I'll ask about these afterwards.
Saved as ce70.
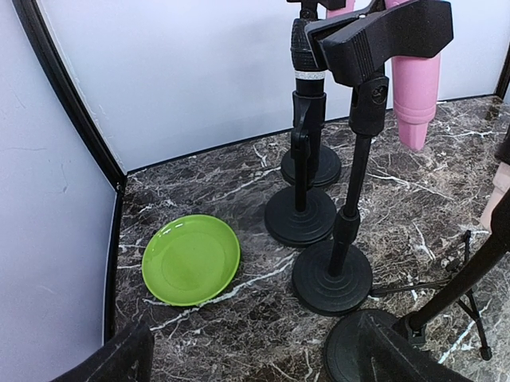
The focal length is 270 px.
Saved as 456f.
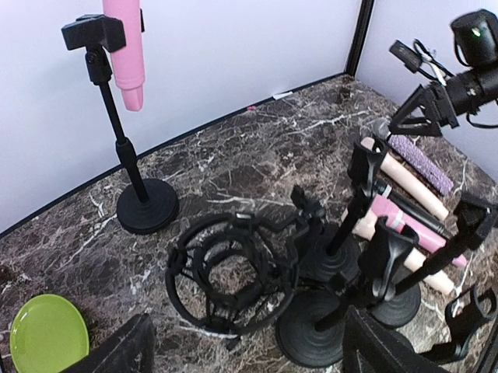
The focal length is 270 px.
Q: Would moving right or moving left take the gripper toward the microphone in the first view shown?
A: right
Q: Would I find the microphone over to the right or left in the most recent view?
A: left
